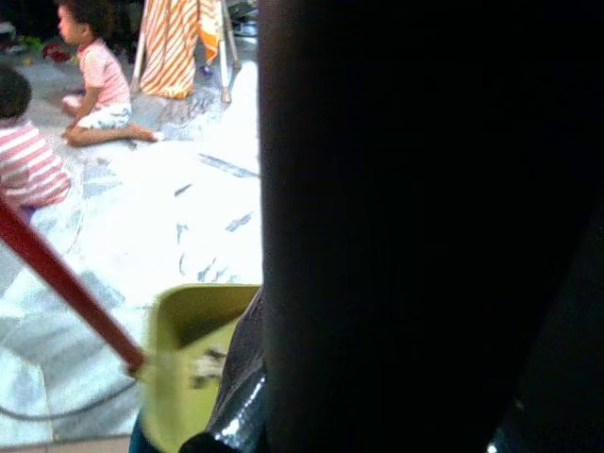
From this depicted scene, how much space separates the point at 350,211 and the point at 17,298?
1231 mm

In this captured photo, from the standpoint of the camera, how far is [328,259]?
65 mm

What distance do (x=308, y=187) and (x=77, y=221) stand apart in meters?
1.417

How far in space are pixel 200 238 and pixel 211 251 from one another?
7.8cm

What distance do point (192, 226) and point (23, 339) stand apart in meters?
0.557

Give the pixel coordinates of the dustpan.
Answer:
[190, 350]

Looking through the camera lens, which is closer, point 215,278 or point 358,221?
point 358,221

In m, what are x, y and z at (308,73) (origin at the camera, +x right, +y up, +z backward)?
(0.001, 0.023, -0.060)

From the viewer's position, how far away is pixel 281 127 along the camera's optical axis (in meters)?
0.062

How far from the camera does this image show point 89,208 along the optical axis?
132.7cm

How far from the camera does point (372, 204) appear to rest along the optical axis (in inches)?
2.42

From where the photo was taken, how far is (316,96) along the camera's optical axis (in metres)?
0.060

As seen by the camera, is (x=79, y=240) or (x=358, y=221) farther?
(x=79, y=240)

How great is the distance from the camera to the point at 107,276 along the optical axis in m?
1.105

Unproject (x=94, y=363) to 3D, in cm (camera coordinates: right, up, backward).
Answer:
(-49.0, -33.2, -90.8)

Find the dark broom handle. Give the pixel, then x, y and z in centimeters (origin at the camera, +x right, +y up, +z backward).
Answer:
[406,227], at (1.7, -0.1, -6.2)

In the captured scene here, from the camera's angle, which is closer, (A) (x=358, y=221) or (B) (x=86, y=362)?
(A) (x=358, y=221)

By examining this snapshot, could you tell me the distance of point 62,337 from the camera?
94.5 centimetres

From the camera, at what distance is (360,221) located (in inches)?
2.44
